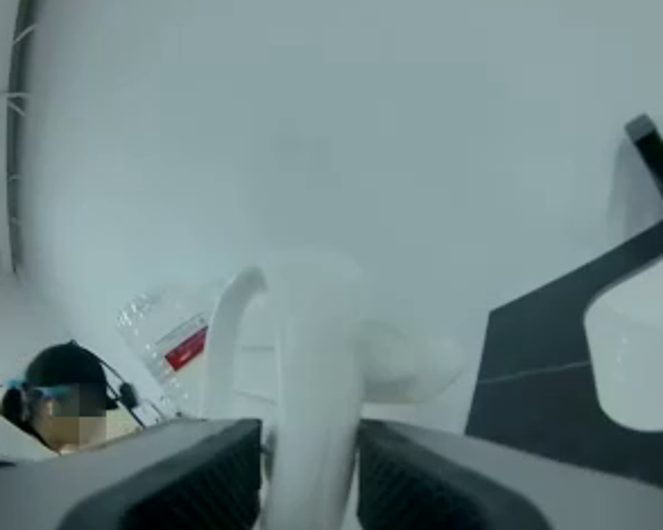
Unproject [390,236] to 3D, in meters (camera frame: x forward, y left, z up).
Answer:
(0.703, -0.122, 0.058)

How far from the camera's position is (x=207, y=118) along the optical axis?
0.795 metres

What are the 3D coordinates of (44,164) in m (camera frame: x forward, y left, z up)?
(1.418, 1.521, 0.523)

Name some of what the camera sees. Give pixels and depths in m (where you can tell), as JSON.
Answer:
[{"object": "dish", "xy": [302, 447], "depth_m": 0.102}, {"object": "faucet", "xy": [661, 166]}]

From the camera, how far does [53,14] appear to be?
931 millimetres

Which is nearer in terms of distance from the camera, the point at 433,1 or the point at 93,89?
the point at 433,1

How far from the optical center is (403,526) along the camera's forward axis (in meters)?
0.080

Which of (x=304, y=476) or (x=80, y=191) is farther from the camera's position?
(x=80, y=191)

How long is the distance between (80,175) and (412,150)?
1.424m

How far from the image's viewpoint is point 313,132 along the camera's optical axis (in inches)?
26.80

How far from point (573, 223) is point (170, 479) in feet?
2.145

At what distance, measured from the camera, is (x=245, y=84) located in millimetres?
703

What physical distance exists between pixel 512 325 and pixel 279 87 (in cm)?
65.7

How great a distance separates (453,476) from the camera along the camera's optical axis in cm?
6.9

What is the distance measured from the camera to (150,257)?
47.24 inches

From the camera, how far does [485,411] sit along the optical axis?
1.460ft

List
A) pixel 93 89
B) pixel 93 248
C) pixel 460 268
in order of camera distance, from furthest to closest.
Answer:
pixel 93 248, pixel 93 89, pixel 460 268

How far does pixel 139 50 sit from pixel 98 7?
11.74 inches
